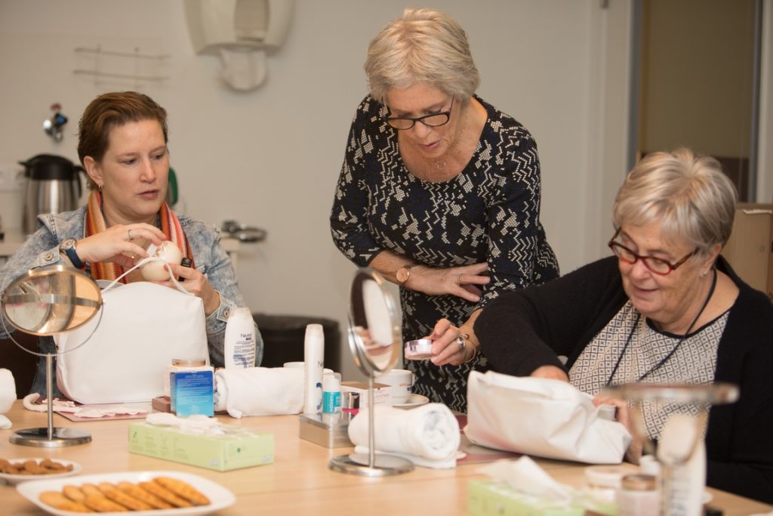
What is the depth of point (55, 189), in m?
3.811
